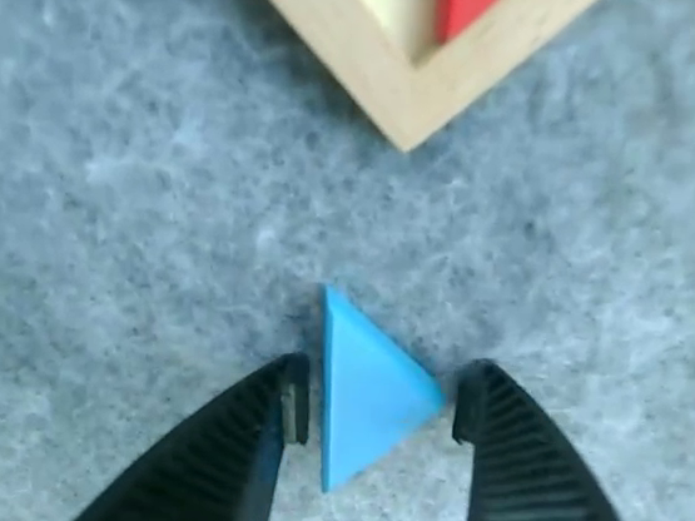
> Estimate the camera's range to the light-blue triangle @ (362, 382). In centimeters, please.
10.7 cm.
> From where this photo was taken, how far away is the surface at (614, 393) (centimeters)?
11.9 cm.
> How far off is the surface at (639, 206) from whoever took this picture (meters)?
0.102 m.
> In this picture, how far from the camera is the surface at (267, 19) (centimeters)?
9.0 cm.
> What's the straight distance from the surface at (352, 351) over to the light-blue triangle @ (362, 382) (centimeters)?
0.7 cm.
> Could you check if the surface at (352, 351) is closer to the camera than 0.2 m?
Yes.
